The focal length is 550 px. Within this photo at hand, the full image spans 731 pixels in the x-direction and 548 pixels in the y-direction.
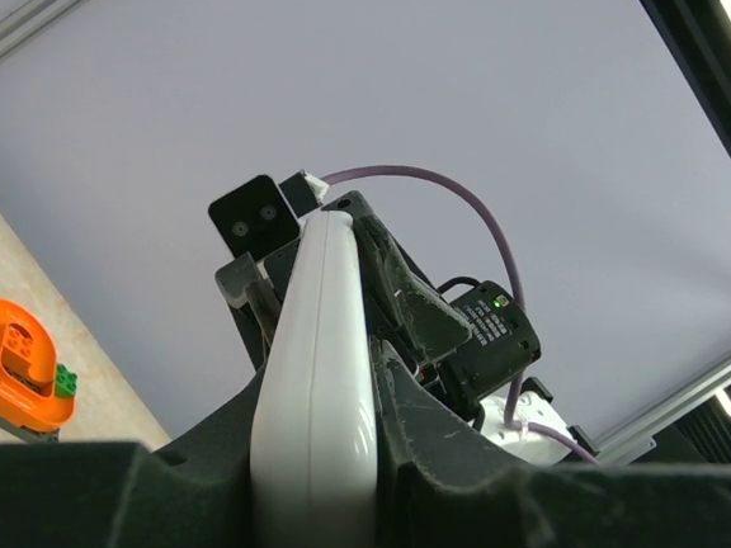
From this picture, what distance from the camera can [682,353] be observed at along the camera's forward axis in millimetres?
905

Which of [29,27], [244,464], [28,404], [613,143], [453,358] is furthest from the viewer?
[613,143]

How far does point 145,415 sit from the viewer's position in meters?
0.75

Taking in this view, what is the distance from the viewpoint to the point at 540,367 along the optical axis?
88.0 cm

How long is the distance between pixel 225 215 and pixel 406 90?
0.58 metres

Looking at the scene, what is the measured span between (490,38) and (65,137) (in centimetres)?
64.2

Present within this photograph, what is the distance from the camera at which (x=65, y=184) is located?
0.78 meters

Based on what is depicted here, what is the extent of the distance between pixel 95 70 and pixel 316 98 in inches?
12.67

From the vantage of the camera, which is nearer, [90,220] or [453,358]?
[453,358]

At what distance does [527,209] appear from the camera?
855 millimetres

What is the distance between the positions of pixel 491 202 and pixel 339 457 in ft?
2.65

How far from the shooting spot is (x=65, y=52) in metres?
0.76

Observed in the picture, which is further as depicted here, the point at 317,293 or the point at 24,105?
the point at 24,105

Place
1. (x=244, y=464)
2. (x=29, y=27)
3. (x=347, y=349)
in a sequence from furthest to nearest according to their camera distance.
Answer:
(x=29, y=27)
(x=347, y=349)
(x=244, y=464)

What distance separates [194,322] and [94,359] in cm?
15.4

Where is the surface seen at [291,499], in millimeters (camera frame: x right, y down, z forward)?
(-10, 30, 73)

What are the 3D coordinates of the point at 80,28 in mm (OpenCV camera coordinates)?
(-410, -353, 763)

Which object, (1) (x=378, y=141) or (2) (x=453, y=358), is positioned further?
(1) (x=378, y=141)

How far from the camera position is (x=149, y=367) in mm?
818

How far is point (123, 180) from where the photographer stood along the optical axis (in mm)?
789

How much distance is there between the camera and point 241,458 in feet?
0.24

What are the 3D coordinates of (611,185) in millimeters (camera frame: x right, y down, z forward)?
(376, -135, 864)

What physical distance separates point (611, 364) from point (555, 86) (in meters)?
0.44
